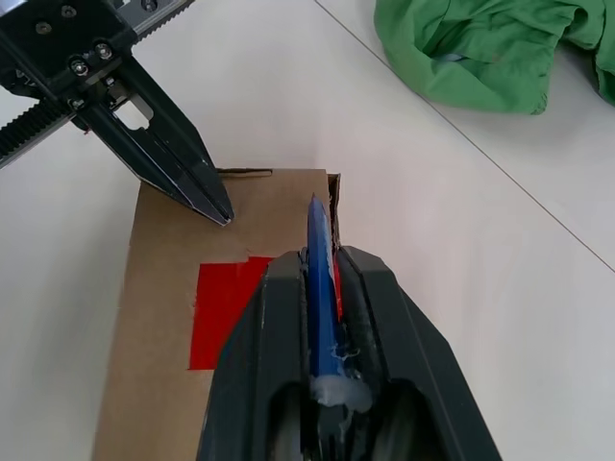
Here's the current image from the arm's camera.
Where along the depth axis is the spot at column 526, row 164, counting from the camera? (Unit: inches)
approx. 11.3 in
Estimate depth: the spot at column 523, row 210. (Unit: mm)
approx. 268 mm
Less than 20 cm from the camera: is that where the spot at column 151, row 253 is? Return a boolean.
true
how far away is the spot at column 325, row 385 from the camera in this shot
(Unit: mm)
approx. 60 mm
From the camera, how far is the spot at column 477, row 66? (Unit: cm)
approx. 29.2 cm
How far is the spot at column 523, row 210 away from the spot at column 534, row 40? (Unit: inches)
approx. 5.3 in
